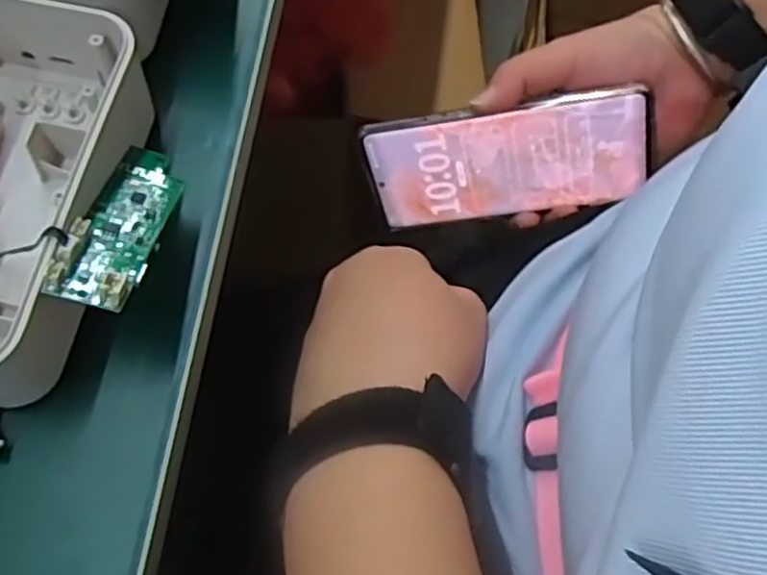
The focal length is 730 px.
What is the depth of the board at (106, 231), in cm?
22.7
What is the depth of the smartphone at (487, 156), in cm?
42.1
